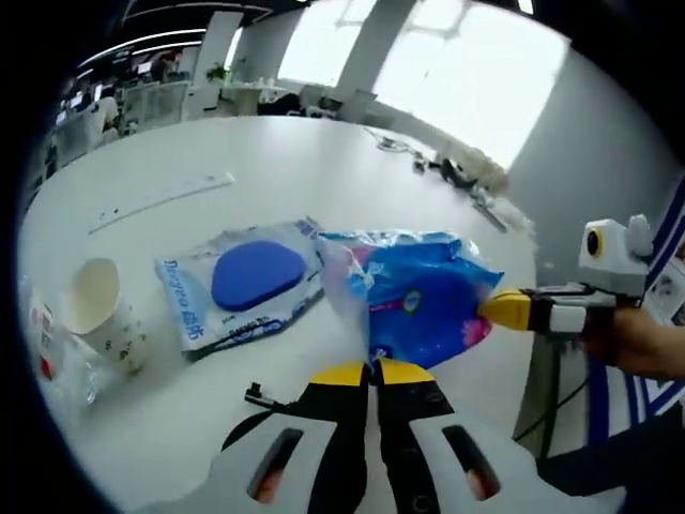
### how much deeper in the frame is pixel (390,109) than pixel (240,126)
Say it as you would aloud.
One hundred fifty-three centimetres

### Tell me the distance from the viewpoint to pixel (274,338). Say it as you would aloud.
Nineteen centimetres

### Could you estimate how far pixel (216,391) is from the camera? Say it as you would aloud.
Thirteen centimetres

### Say how much deeper pixel (264,109) sits than pixel (452,150). Say it as you would aloud.
Seventy-one centimetres

### How far from the camera would you say pixel (522,317) is? Say it as you would aloud.
Fifteen centimetres

